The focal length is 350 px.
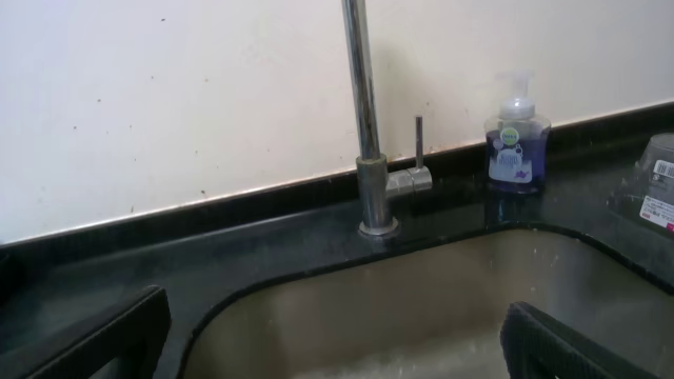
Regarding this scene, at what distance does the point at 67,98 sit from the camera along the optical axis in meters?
0.420

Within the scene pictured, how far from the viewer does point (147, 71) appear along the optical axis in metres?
0.426

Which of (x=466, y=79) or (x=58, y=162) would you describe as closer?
(x=58, y=162)

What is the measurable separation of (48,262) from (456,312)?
1.849 feet

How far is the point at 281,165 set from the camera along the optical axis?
50.6 cm

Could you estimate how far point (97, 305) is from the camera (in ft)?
1.297

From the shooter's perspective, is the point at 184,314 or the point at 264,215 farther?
the point at 264,215

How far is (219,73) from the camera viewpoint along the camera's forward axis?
0.443 metres

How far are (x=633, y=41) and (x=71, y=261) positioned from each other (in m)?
0.924

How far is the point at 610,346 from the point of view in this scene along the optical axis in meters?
0.336

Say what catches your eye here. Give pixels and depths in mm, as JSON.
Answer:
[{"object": "chrome faucet", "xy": [363, 117], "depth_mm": 398}, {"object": "purple soap bottle", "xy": [516, 142], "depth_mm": 487}]

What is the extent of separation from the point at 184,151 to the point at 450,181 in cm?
40.0

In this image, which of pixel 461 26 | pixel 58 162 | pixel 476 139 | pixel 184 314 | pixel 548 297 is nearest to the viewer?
pixel 184 314

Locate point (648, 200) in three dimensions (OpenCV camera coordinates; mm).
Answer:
(356, 9, 389)

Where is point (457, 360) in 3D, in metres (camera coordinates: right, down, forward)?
(0.163, 0.223, 0.457)

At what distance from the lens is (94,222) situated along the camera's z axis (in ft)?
1.589

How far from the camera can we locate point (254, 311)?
1.268ft

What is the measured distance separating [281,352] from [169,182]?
0.906 ft
